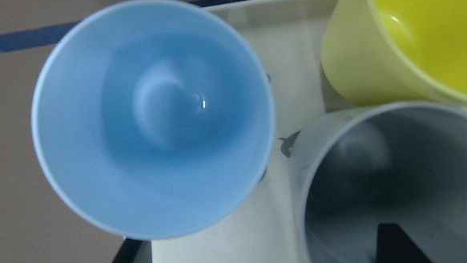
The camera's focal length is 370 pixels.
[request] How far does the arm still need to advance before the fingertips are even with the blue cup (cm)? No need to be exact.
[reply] That'd be 4 centimeters.
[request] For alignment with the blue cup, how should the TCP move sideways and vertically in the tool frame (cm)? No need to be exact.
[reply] Shift it 5 centimeters left and 5 centimeters up.
